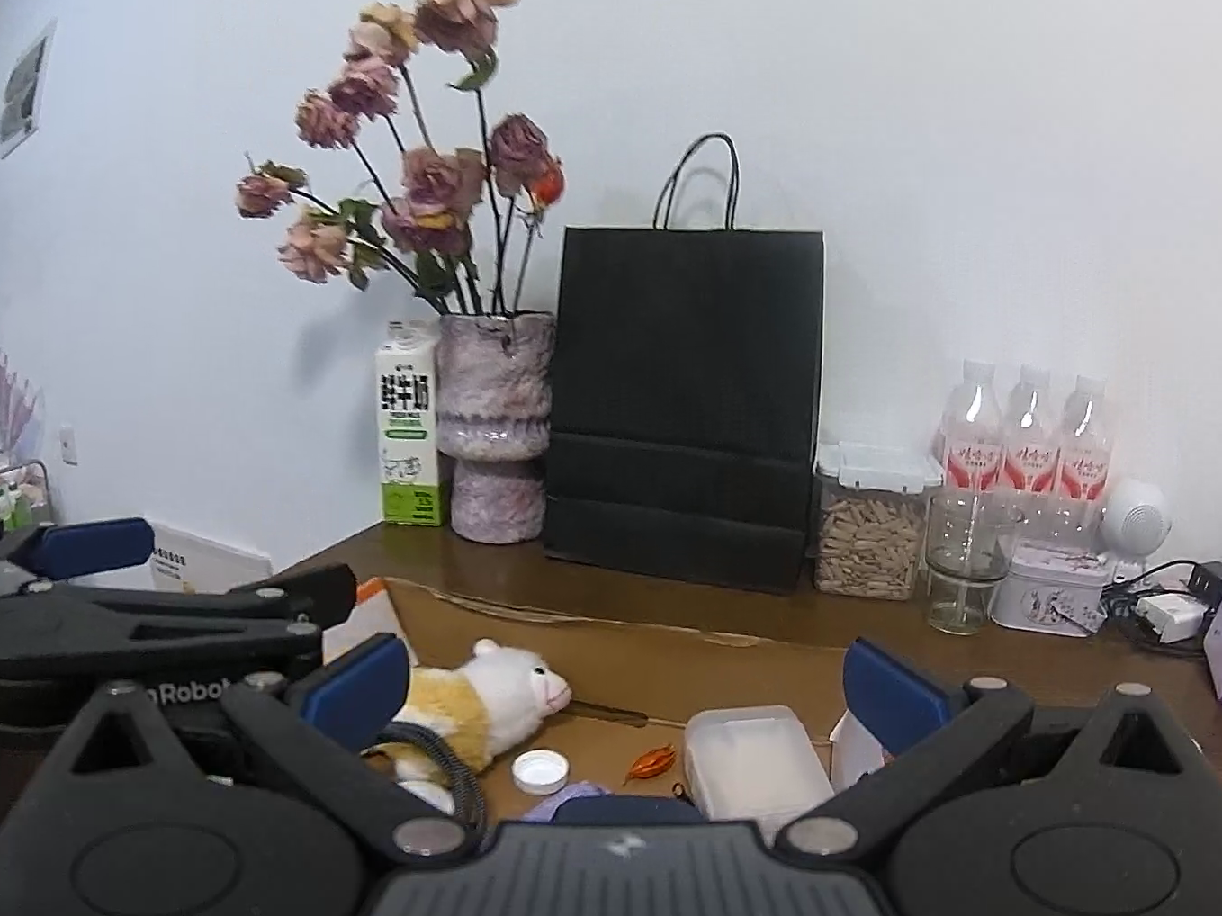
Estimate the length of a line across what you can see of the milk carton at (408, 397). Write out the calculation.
Real size ≈ 23.4 cm
Edges: (406, 321), (412, 524)
Size in pixels = √((412 − 406)² + (524 − 321)²) = 203 px
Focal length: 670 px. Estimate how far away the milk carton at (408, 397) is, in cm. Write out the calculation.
Distance from the camera = focal length × real size ÷ size in pixels = 670 × 23.4 ÷ 203 = 77.2 cm
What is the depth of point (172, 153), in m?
0.89
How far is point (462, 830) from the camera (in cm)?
5.7
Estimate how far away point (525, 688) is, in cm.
37.1
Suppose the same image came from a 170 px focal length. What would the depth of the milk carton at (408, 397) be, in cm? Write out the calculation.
Distance from the camera = focal length × real size ÷ size in pixels = 170 × 23.4 ÷ 203 = 19.6 cm
